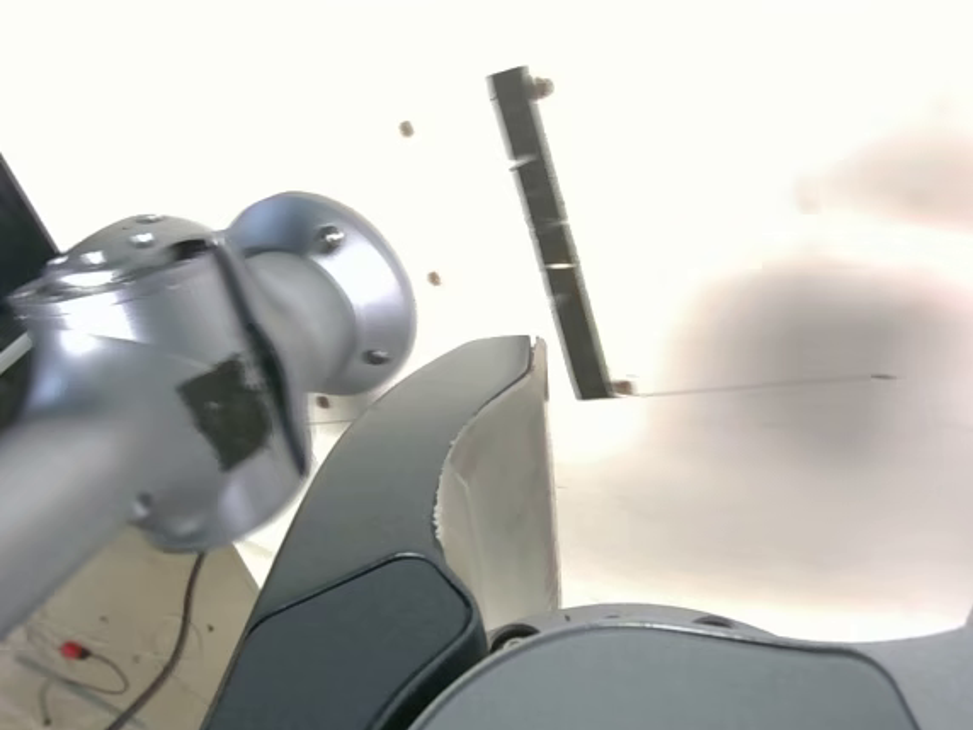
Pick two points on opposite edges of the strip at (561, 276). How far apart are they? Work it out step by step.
True size ≈ 14.9 cm
Endpoints: (507, 71), (594, 399)
Apparent size = sqrt((594 - 507)^2 + (399 - 71)^2) = 339 px
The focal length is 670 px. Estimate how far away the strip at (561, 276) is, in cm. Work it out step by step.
Depth = focal length * true size / apparent size = 670 * 14.9 / 339 = 29.4 cm
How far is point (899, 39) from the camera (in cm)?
22.0
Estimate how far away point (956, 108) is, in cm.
22.5
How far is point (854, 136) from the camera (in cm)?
23.8
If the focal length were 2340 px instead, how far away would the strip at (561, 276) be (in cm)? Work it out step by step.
Depth = focal length * true size / apparent size = 2340 * 14.9 / 339 = 102.8 cm
